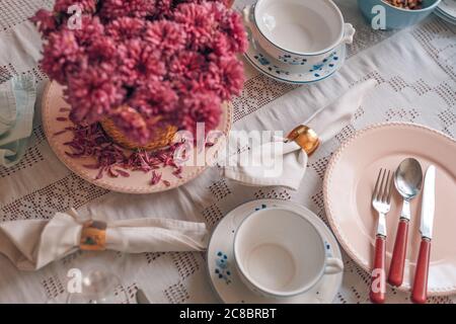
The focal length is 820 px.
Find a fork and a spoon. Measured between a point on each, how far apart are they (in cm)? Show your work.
Fork: at (380, 234), depth ~ 115.6 cm
Spoon: at (407, 193), depth ~ 120.5 cm
Difference in the image plane ~ 7.4 cm
Depth difference = 120.5 - 115.6 = 4.9 cm
Total distance = sqrt(difference in the image plane**2 + depth difference**2) = sqrt(7.4**2 + 4.9**2) = 8.9 cm
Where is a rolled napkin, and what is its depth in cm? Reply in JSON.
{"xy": [286, 150], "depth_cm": 119.3}
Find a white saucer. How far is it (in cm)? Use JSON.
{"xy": [227, 265], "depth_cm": 112.1}
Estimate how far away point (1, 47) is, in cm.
127.7
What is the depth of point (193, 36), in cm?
102.9
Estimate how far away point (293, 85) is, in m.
1.321
